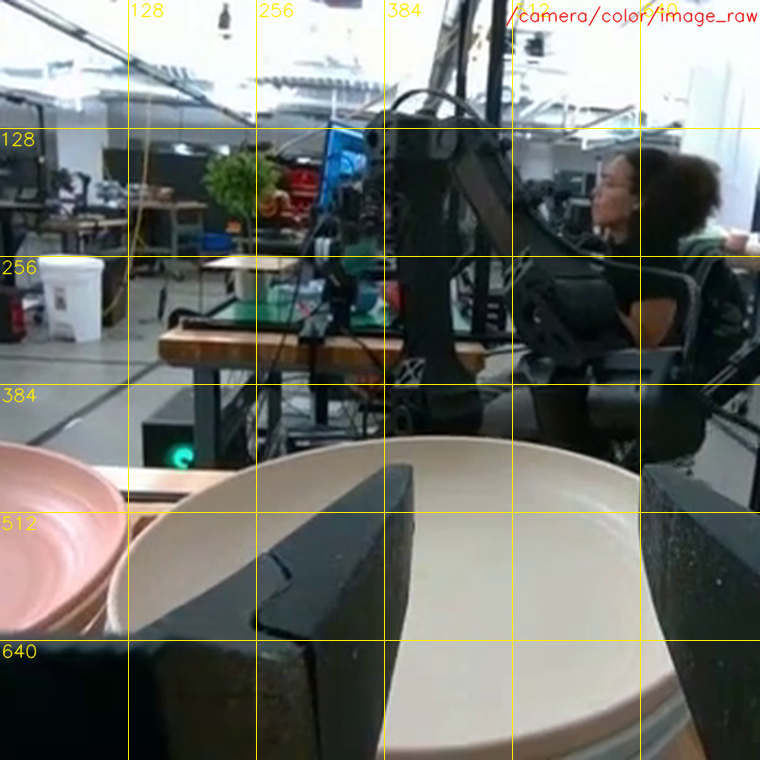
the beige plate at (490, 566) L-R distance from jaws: Left 0.3 centimetres.
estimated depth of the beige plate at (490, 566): 29.4 centimetres.
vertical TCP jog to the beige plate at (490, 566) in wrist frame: Down 12.0 centimetres.
